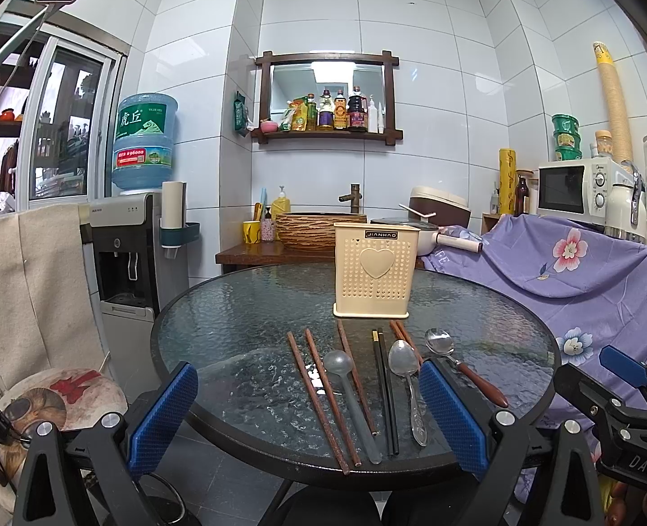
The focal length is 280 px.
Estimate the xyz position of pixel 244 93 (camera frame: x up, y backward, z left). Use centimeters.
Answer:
(86.9, -117.2, 38.5)

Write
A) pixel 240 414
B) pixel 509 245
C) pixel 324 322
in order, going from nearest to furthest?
1. pixel 240 414
2. pixel 324 322
3. pixel 509 245

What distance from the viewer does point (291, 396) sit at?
262mm

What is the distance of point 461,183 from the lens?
135.4cm

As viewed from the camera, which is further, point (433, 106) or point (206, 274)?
point (433, 106)

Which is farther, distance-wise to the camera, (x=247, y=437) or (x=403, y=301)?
(x=403, y=301)

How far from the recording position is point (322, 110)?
4.098ft

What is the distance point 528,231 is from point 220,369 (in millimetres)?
1202

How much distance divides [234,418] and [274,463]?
66mm

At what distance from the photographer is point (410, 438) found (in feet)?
0.663

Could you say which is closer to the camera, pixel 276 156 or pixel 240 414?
pixel 240 414

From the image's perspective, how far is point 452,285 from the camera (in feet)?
2.245

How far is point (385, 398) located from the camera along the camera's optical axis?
25.8 centimetres

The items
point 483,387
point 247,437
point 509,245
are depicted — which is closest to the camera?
point 247,437

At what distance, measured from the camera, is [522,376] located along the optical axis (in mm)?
273

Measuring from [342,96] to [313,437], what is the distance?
1466 millimetres

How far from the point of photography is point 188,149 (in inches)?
39.65

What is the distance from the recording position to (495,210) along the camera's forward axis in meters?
1.315

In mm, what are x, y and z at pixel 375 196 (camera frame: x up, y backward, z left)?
(351, -1404, -275)

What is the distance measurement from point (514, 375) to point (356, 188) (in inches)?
45.60

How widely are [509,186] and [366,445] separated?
1.440 meters

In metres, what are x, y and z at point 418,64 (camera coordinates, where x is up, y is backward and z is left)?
(1.150, -1.218, -0.556)

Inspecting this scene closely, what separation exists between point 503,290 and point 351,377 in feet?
2.507
